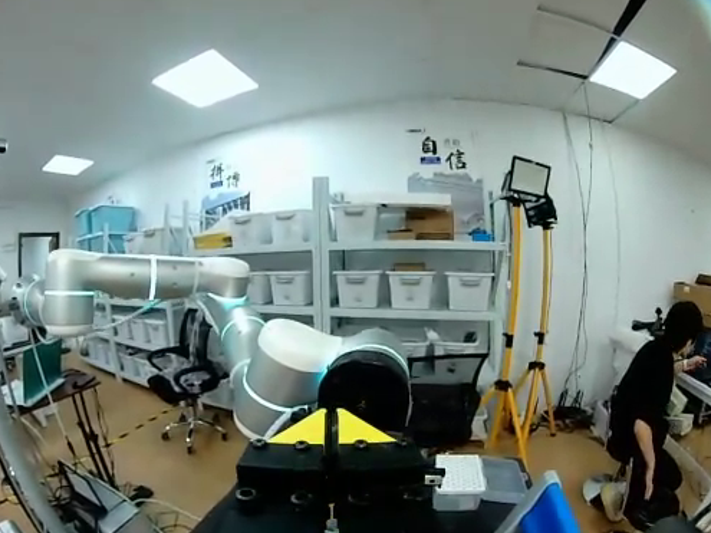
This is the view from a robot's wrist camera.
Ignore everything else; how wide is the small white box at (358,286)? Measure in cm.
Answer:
About 24.8 cm, judging by the image.
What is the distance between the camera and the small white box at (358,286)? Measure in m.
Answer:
About 1.847 m from the camera.
